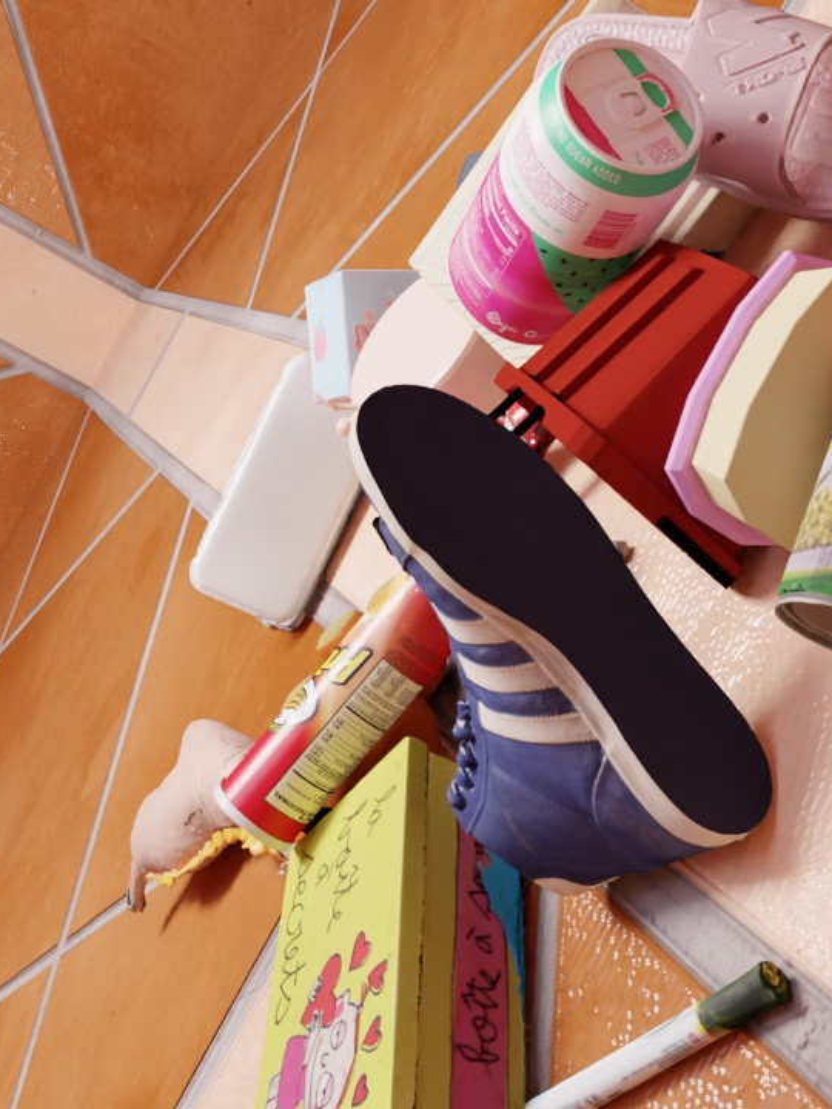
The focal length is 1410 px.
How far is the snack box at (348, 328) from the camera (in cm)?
107.0
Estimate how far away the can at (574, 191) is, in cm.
72.3
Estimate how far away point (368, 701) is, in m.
0.787
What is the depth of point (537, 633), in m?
0.569
